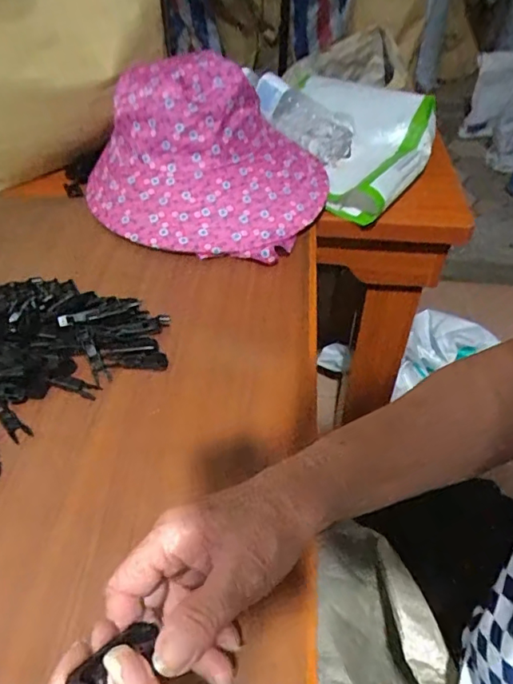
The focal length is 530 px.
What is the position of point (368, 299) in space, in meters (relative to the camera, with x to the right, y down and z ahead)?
(0.174, -0.066, 0.827)

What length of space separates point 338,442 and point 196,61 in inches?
20.62

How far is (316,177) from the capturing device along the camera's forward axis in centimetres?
70.9

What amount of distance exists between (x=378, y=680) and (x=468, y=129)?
2.52 m

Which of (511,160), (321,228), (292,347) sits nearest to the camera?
(292,347)

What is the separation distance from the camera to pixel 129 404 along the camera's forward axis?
1.494 feet

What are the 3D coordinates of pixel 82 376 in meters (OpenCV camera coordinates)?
(-0.152, 0.030, 0.466)

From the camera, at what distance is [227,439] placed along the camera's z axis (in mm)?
442

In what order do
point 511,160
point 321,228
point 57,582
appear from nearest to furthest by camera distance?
point 57,582
point 321,228
point 511,160

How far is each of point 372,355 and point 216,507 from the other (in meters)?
0.64

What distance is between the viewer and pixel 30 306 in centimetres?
49.3

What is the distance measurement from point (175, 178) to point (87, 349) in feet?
0.84

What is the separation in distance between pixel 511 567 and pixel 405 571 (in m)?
0.14

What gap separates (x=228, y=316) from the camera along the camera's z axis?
546 mm

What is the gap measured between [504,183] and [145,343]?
7.078 feet

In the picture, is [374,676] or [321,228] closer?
[374,676]

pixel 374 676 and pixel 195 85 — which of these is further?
pixel 195 85

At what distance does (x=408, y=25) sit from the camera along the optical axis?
2350 millimetres

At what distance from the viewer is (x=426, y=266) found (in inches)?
29.52

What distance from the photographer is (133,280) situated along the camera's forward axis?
0.59m

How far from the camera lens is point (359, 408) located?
35.80 inches

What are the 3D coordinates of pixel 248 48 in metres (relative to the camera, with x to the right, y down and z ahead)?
(-0.036, -1.373, 2.495)

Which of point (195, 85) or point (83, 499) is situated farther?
point (195, 85)
